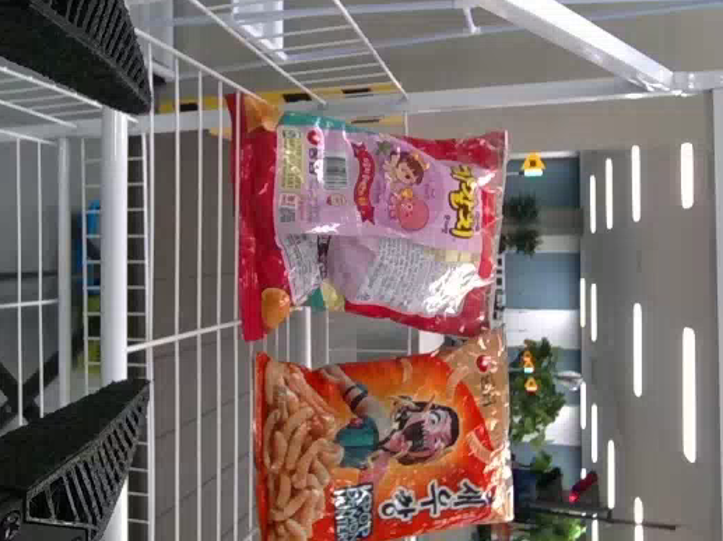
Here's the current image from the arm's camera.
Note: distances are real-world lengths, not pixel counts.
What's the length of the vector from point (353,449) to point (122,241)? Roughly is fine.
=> 9 in
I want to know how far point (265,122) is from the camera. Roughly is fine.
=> 15 in
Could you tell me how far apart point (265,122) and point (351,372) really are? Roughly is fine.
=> 8 in
